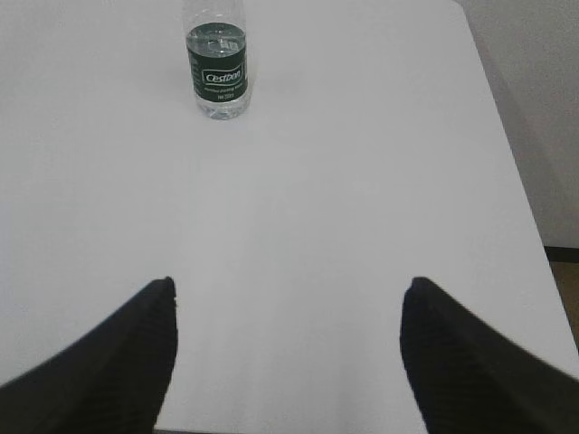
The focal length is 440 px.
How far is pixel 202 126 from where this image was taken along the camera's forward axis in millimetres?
477

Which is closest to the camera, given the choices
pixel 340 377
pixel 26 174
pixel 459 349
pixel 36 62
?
pixel 459 349

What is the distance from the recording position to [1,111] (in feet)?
1.56

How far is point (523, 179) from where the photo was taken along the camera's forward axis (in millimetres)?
958

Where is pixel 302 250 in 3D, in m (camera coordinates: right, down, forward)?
(0.010, 0.044, 0.386)

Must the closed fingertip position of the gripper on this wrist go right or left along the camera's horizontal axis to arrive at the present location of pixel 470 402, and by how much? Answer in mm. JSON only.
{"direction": "right", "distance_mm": 34}

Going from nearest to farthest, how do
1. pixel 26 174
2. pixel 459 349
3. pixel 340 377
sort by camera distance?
pixel 459 349 → pixel 340 377 → pixel 26 174

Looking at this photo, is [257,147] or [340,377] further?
[257,147]

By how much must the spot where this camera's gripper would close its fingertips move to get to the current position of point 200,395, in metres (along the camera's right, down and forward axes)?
(-0.062, 0.110, 0.190)

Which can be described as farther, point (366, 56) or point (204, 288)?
point (366, 56)

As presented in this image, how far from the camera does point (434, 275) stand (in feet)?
1.23

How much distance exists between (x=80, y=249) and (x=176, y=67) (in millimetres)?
259

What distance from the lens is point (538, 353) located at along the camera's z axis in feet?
1.11

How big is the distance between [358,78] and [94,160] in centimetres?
31.1

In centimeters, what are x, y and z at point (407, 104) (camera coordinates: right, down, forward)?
(13.3, -11.0, 51.0)

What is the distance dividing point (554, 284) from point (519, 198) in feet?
0.30

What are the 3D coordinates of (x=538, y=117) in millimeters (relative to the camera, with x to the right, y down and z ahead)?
(450, -152, 815)

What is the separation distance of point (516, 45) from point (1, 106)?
0.72 metres

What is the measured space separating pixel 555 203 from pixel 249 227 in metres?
0.89

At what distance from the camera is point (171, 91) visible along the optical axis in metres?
0.51

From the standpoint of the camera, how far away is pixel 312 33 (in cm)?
59.0

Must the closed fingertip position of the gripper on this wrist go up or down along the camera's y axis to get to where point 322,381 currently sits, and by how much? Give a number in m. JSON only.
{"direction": "down", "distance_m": 0.104}

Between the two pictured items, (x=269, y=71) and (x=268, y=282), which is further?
(x=269, y=71)

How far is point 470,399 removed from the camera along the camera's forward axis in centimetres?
8.2

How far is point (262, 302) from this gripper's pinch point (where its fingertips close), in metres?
0.24

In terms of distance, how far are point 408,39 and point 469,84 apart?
109 mm

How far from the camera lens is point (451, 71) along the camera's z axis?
55.0 cm
